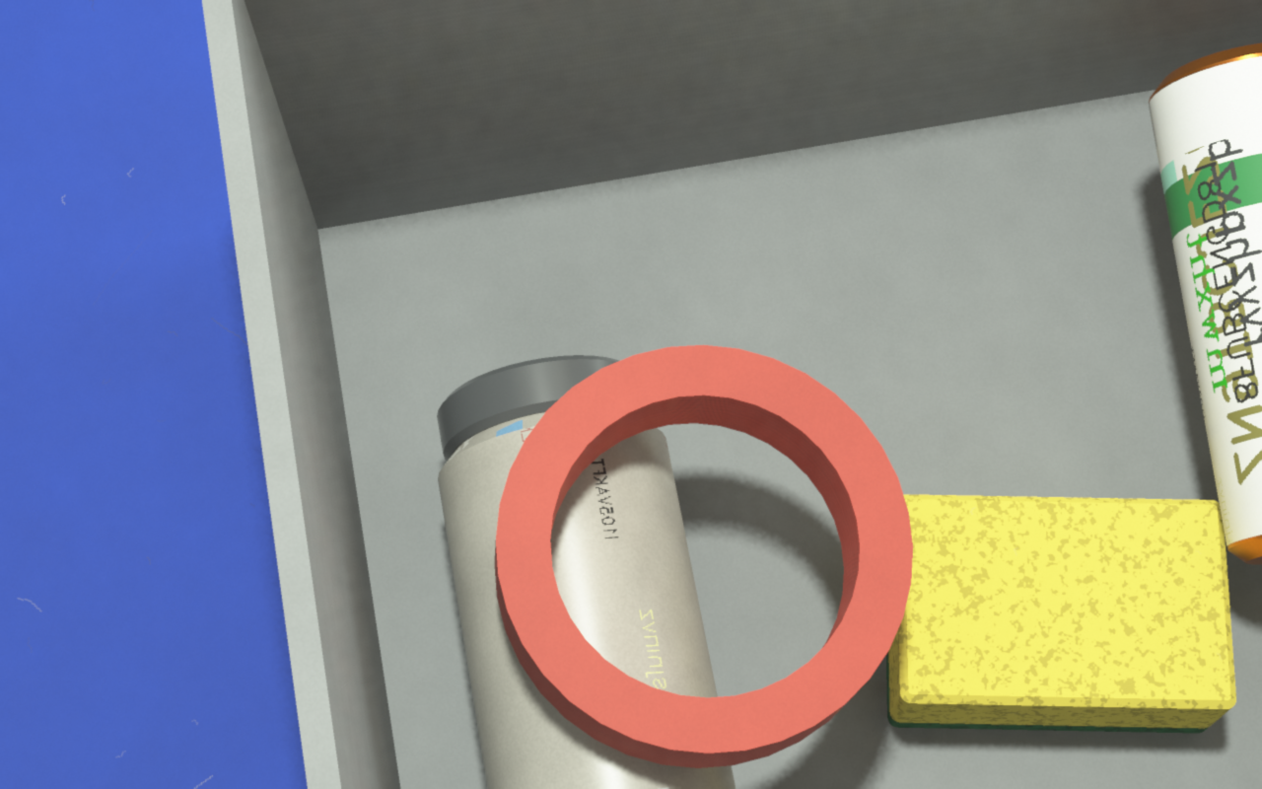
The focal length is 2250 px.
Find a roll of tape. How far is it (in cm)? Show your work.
Position in the image: (763, 414)
Endpoints: (553, 705), (844, 403)
Span in the image = sqrt((844 - 553)**2 + (705 - 403)**2) = 419 px
Actual span ~ 10.4 cm
Depth = focal length * actual span / span in the image = 2250 * 10.4 / 419 = 55.8 cm
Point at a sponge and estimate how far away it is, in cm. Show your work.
Position in the image: (1064, 615)
Endpoints: (1060, 730), (1064, 497)
Span in the image = sqrt((1064 - 1060)**2 + (730 - 497)**2) = 233 px
Actual span ~ 6.4 cm
Depth = focal length * actual span / span in the image = 2250 * 6.4 / 233 = 61.8 cm
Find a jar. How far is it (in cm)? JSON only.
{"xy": [595, 575], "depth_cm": 57.1}
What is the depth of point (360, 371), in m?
0.657
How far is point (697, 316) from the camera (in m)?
0.663
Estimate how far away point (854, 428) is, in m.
0.561
